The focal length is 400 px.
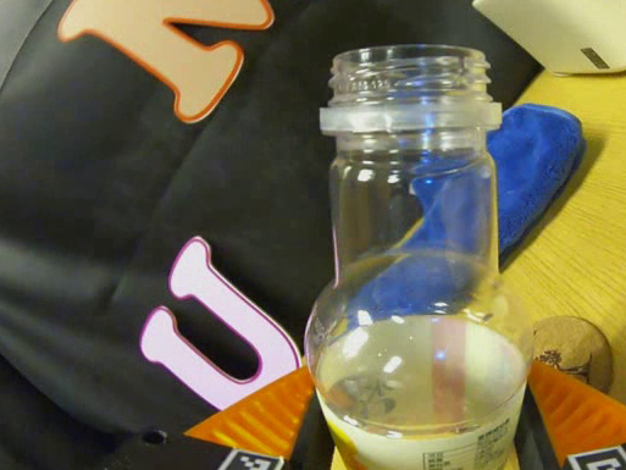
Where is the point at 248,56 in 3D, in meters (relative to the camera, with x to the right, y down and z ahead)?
(-0.101, -0.261, 0.472)

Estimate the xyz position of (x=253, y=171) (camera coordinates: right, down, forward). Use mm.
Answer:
(-89, -100, 555)

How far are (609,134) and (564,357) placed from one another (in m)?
0.23

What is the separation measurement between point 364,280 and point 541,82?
0.56 meters

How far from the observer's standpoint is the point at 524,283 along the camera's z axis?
10.36 inches

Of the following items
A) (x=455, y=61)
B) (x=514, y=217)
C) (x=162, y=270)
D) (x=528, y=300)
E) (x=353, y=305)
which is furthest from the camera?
(x=162, y=270)

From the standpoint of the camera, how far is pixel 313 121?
52.2cm

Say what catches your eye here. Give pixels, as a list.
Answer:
- water bottle (420, 324)

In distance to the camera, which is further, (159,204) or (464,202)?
(159,204)

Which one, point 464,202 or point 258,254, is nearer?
point 464,202

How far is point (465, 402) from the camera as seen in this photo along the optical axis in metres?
0.08

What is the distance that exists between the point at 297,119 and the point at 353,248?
1.528 feet

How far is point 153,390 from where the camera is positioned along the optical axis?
66.6 cm

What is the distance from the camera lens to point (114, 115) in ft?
1.69

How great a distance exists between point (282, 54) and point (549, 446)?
0.54 metres

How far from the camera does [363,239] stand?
9.0 centimetres

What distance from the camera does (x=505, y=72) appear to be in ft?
1.57

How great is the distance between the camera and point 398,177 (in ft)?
0.26
